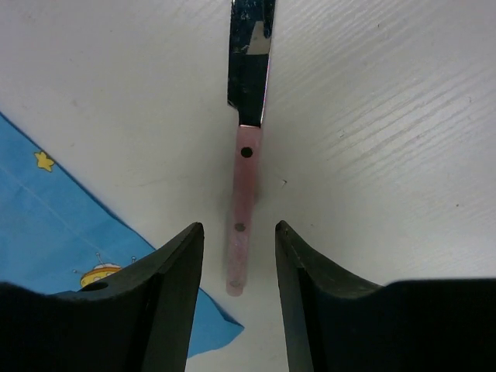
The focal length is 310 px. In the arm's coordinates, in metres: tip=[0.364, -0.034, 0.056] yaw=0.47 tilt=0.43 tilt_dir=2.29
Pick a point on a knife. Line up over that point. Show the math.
Knife: pixel (252, 15)
Spot straight below the gripper: (245, 203)
Gap right in the image: about 0.005 m
Gap up in the image: about 0.092 m
Image right, in the arm's axes = (cos(yaw), sin(yaw)) = (cos(0.47), sin(0.47)) = (0.892, 0.453)
Image up, in the arm's axes = (-sin(yaw), cos(yaw)) = (-0.453, 0.892)
Move = gap right * image right + gap up * image up = 0.005 * (0.892, 0.453) + 0.092 * (-0.453, 0.892) = (-0.037, 0.084) m
Goal = tip + move = (0.364, -0.034) + (-0.037, 0.084) = (0.327, 0.050) m
Length of the move = sqrt((-0.037)^2 + 0.084^2) = 0.092 m
Lined up already (within 0.02 m)? 0.092 >= 0.02, so no
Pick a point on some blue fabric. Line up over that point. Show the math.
Blue fabric: pixel (60, 240)
Spot straight below the gripper: (245, 203)
Gap right in the image: about -0.124 m
Gap up in the image: about -0.035 m
Image right, in the arm's axes = (cos(yaw), sin(yaw)) = (cos(0.47), sin(0.47)) = (0.892, 0.453)
Image up, in the arm's axes = (-sin(yaw), cos(yaw)) = (-0.453, 0.892)
Move = gap right * image right + gap up * image up = -0.124 * (0.892, 0.453) + (-0.035) * (-0.453, 0.892) = (-0.095, -0.087) m
Goal = tip + move = (0.364, -0.034) + (-0.095, -0.087) = (0.269, -0.121) m
Length of the move = sqrt((-0.095)^2 + (-0.087)^2) = 0.129 m
Lined up already (within 0.02 m)? 0.129 >= 0.02, so no
